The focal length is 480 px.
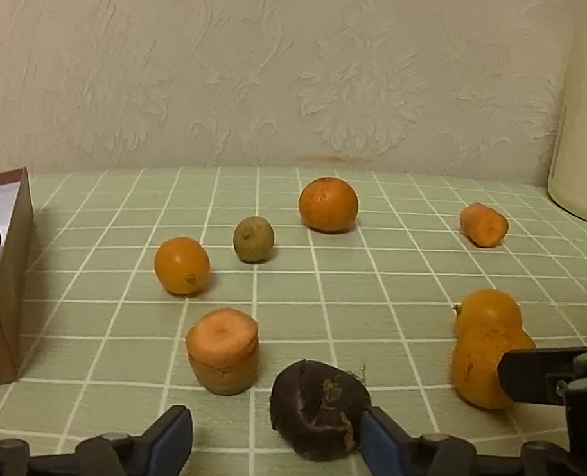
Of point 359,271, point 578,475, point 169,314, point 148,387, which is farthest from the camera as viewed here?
point 359,271

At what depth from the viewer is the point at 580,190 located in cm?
42.1

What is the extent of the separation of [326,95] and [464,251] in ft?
0.768

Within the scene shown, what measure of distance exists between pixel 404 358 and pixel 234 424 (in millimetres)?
90

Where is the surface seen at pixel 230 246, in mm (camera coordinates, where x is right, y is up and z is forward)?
(-43, -5, 325)

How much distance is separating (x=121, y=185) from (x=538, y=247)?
14.40 inches

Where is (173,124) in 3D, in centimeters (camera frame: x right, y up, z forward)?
(-12.5, 12.1, 48.4)

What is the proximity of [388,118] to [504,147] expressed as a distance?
0.475 feet

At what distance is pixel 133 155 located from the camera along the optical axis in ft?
1.620

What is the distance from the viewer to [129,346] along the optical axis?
219 millimetres

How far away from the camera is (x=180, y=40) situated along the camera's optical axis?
44.8cm

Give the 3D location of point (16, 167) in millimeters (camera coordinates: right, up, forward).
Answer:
(-316, 90, 482)

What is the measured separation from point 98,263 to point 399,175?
0.313m

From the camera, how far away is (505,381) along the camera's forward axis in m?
0.161

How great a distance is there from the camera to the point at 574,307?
0.273 meters

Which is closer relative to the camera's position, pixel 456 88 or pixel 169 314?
pixel 169 314

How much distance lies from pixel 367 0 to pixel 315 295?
332 millimetres

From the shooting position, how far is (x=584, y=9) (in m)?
0.441

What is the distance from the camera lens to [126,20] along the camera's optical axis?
0.433 meters

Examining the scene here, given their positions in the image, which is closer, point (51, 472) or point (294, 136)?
point (51, 472)

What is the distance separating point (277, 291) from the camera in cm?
27.3

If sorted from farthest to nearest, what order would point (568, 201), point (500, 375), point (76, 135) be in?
point (76, 135) → point (568, 201) → point (500, 375)

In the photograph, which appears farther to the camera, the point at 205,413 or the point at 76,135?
the point at 76,135
